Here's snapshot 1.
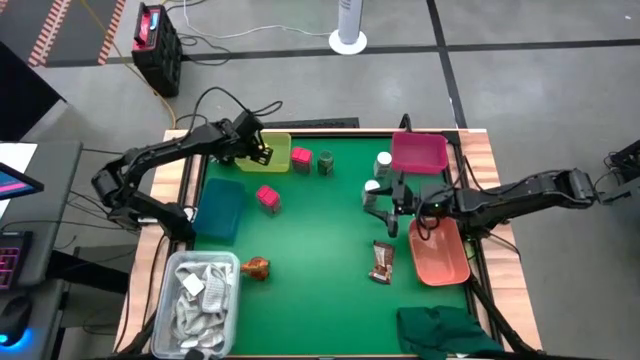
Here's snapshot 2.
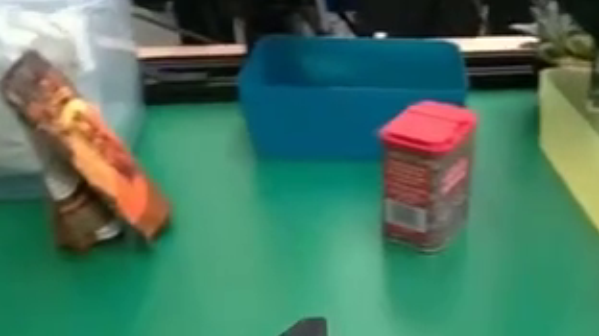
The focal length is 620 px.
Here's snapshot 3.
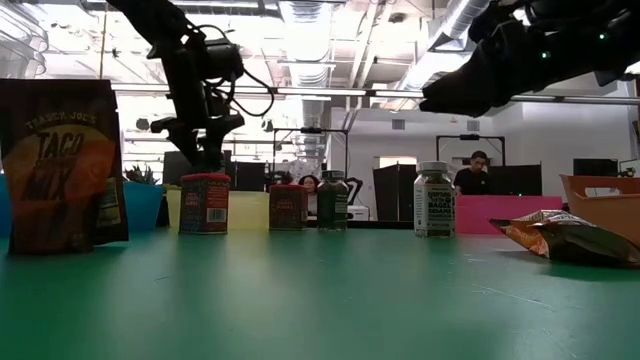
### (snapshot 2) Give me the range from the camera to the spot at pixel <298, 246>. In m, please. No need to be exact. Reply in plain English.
Looks like 0.43 metres.

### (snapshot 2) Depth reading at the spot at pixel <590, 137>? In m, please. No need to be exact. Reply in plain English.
It's 0.42 metres away.

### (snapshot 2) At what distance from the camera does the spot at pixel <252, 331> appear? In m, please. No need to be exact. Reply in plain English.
Looks like 0.36 metres.

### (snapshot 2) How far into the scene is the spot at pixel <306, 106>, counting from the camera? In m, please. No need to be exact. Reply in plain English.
The spot at pixel <306, 106> sits about 0.51 metres away.

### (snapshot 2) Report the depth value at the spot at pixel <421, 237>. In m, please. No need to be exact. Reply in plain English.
Somewhere near 0.41 metres.

